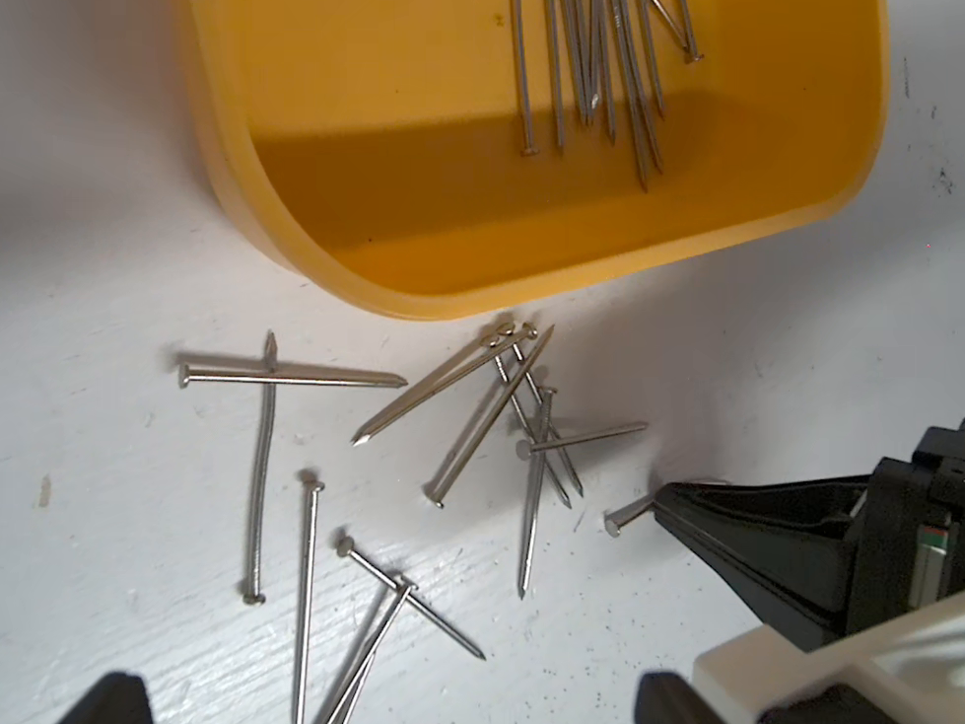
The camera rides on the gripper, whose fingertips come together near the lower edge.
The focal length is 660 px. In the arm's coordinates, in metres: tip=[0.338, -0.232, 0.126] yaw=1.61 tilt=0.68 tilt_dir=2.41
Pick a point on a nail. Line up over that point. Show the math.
Nail: at (347, 549)
Spot straight below the gripper: (210, 511)
Gap right in the picture ~ 0.041 m
Gap up in the picture ~ -0.016 m
Picture right, in the arm's axes = (cos(yaw), sin(yaw)) = (cos(1.61), sin(1.61)) = (-0.039, 0.999)
Picture up, in the arm's axes = (-sin(yaw), cos(yaw)) = (-0.999, -0.039)
Move = gap right * picture right + gap up * picture up = 0.041 * (-0.039, 0.999) + (-0.016) * (-0.999, -0.039) = (0.014, 0.042) m
Goal = tip + move = (0.338, -0.232) + (0.014, 0.042) = (0.352, -0.190) m
Length of the move = sqrt(0.014**2 + 0.042**2) = 0.044 m
Lined up to begin with (within 0.02 m)? 0.044 >= 0.02, so no
